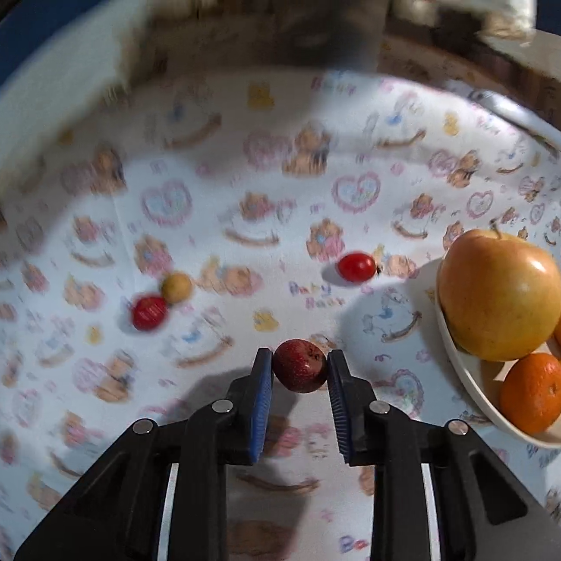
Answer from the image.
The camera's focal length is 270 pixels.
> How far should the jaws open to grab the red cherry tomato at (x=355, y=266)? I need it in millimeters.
29 mm
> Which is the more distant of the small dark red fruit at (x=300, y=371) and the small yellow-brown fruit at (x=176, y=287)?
The small yellow-brown fruit
